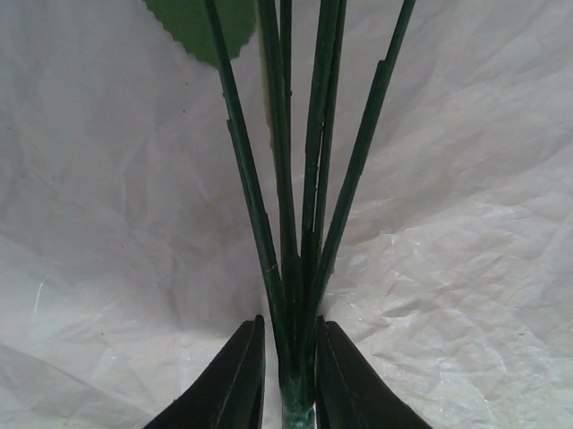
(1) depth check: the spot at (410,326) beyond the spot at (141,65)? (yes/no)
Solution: Yes.
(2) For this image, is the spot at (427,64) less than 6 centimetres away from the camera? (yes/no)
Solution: No.
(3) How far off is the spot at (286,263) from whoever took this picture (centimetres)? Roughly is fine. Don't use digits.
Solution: Nine centimetres.
